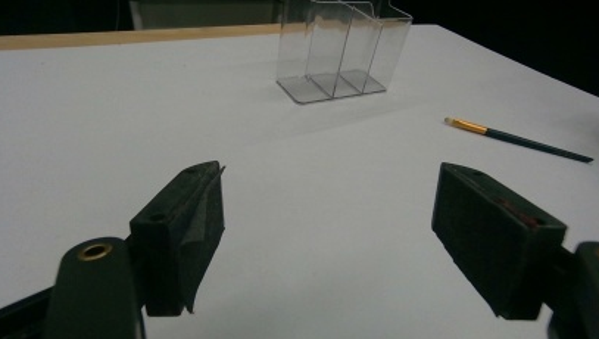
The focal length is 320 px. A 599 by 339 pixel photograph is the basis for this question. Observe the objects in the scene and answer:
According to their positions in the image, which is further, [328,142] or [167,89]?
[167,89]

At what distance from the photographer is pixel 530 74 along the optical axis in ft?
1.707

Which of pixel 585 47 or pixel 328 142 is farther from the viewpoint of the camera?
pixel 585 47

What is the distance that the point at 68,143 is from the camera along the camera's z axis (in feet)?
0.806

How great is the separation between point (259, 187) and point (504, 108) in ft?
1.144

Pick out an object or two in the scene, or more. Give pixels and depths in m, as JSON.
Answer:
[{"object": "holder", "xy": [342, 47], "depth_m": 0.316}, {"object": "pencil", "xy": [517, 139], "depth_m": 0.342}]

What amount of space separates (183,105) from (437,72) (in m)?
0.360

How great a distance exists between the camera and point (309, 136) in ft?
0.989

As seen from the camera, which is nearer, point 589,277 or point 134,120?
point 589,277

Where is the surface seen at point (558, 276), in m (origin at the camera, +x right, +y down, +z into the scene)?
(0.053, 0.022, 0.065)

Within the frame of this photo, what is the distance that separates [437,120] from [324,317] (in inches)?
10.69

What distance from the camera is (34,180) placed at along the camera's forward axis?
0.215 meters

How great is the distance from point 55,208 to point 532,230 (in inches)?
9.61

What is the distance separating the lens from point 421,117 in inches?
14.17

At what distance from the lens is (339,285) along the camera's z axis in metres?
0.192

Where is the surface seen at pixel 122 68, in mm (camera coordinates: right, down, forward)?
(-192, -110, 344)

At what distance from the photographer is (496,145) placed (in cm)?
33.8

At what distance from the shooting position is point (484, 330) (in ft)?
0.602
